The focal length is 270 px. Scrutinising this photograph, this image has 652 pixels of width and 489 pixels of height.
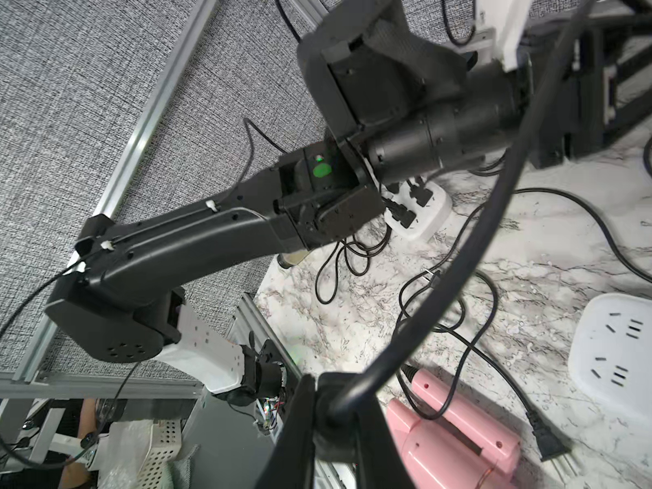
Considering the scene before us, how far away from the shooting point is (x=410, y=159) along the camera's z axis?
0.188m

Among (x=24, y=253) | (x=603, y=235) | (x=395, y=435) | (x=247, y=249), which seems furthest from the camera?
(x=24, y=253)

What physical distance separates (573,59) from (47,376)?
3.180 feet

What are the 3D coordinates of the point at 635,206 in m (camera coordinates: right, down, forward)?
(0.343, -0.039, 0.285)

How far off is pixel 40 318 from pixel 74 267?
21.71 inches

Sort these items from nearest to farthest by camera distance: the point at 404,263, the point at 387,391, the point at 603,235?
1. the point at 603,235
2. the point at 387,391
3. the point at 404,263

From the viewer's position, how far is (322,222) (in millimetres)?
206

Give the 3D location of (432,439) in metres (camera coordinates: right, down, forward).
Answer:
(0.122, 0.207, 0.312)

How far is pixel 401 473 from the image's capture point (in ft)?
0.193

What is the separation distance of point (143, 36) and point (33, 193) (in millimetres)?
367

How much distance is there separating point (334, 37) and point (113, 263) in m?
0.229

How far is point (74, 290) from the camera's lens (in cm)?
22.3

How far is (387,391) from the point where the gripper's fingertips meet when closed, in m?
0.382

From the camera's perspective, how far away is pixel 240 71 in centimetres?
69.7

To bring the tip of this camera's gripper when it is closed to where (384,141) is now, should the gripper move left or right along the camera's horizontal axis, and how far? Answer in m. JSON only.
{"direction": "right", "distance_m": 0.035}

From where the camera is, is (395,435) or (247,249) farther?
(247,249)

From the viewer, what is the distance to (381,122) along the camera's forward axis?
167 mm

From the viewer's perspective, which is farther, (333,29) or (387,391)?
(387,391)

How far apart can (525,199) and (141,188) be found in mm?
769

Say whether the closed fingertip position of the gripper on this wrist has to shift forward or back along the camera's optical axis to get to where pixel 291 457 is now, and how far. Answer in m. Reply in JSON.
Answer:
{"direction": "back", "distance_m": 0.034}

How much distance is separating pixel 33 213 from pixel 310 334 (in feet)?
1.966

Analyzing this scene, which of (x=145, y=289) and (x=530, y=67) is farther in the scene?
(x=145, y=289)

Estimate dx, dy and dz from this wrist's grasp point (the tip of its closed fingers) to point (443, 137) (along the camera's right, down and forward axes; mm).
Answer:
(73, -115, 80)

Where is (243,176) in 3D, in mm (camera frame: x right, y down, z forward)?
(-229, -180, 778)

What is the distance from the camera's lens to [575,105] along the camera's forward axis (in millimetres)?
138

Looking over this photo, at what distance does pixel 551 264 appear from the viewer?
1.062ft

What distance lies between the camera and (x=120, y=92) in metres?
0.584
